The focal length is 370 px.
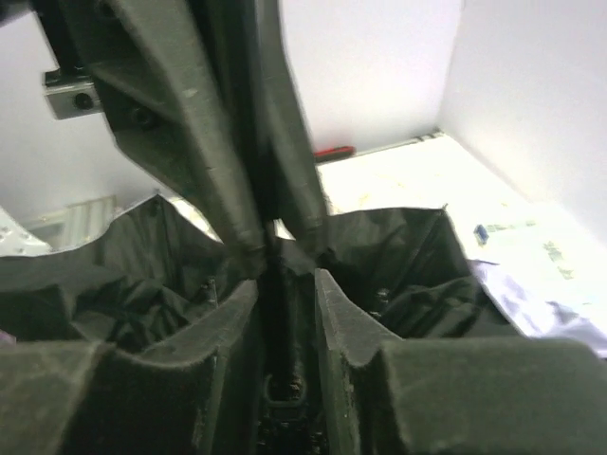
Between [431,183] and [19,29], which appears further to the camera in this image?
[431,183]

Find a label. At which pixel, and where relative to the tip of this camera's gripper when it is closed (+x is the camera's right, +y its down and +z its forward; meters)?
(531, 275), offset (0.347, 0.050, 0.408)

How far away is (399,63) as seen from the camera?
750 mm

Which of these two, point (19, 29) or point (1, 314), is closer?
point (1, 314)

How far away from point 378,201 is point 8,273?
57.5 centimetres

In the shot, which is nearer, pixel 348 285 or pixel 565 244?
pixel 348 285

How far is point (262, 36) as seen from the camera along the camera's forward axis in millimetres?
79

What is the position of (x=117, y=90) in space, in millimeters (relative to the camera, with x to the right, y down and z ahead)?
(-55, -41, 108)

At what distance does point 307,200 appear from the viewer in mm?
79

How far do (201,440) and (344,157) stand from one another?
792mm

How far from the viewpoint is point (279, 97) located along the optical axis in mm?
81

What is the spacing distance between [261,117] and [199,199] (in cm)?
2.7

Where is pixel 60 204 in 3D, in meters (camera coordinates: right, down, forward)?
(-0.493, -0.051, 0.740)

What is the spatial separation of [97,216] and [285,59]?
0.760m

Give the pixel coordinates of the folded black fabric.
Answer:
[398, 256]

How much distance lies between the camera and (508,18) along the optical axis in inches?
24.27

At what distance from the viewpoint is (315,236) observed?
0.081 metres

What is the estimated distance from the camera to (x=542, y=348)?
0.032 meters

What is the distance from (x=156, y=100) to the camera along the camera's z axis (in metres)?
0.089
